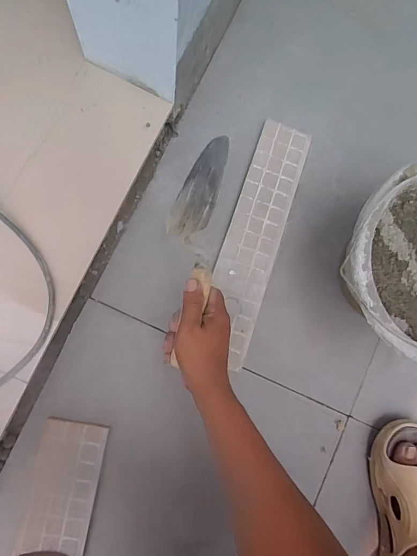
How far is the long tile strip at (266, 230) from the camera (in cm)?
52.6
